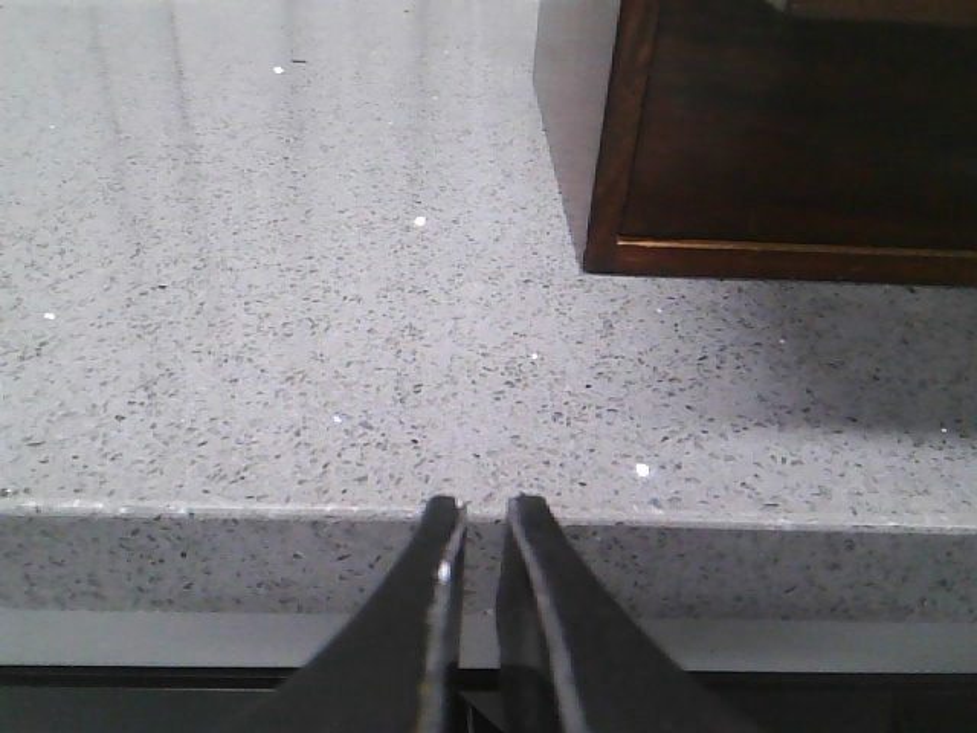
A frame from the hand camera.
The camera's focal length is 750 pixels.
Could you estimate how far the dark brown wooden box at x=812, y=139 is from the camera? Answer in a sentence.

The dark brown wooden box at x=812, y=139 sits 0.252 meters from the camera.

